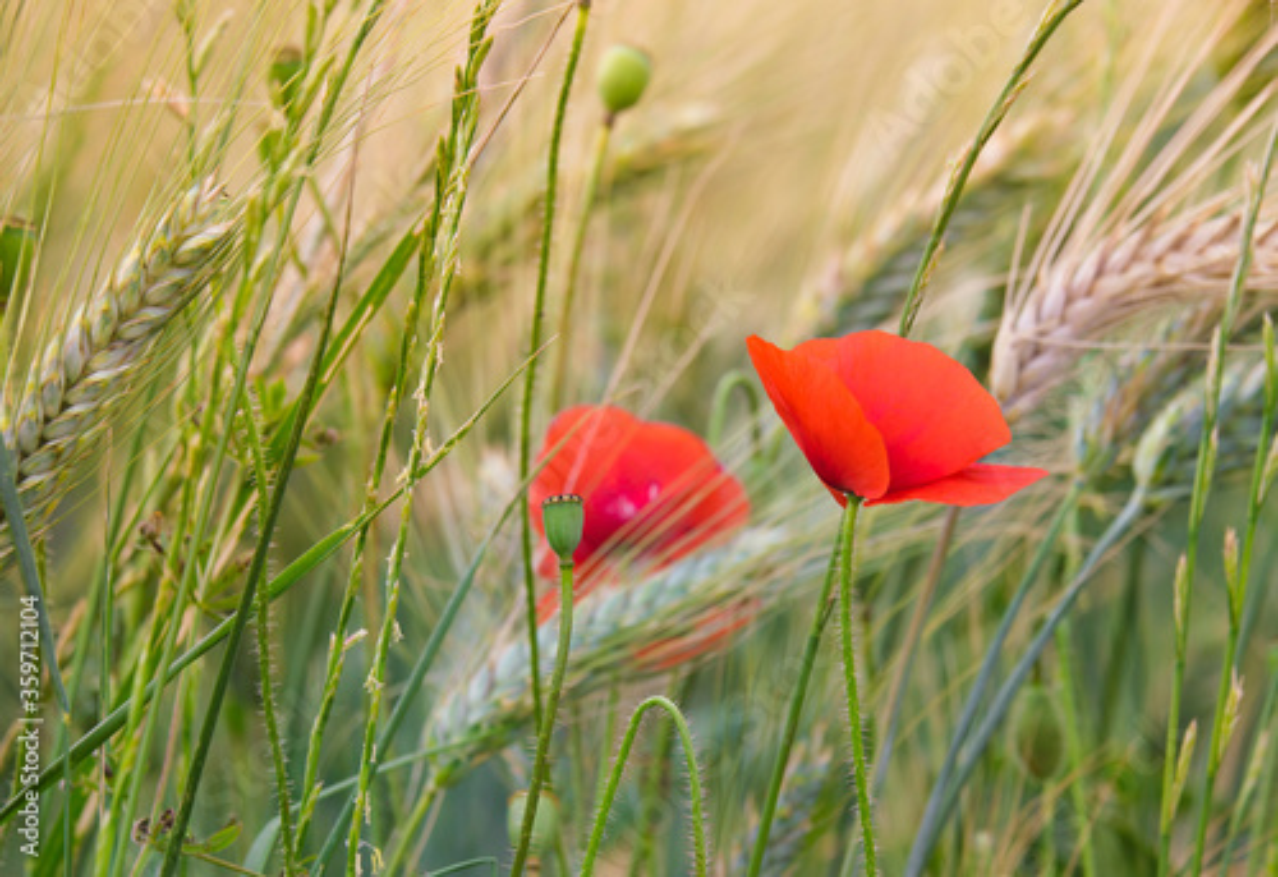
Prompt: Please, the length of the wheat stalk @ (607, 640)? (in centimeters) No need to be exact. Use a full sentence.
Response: In real life, the wheat stalk @ (607, 640) is about 10 cm long.

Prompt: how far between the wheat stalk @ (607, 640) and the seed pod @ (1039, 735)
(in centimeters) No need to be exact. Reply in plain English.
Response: Straight-line distance, the wheat stalk @ (607, 640) to the seed pod @ (1039, 735): 12 cm.

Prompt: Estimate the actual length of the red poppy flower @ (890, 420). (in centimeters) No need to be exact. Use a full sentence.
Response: The estimate for the length of the red poppy flower @ (890, 420) is 6 cm.

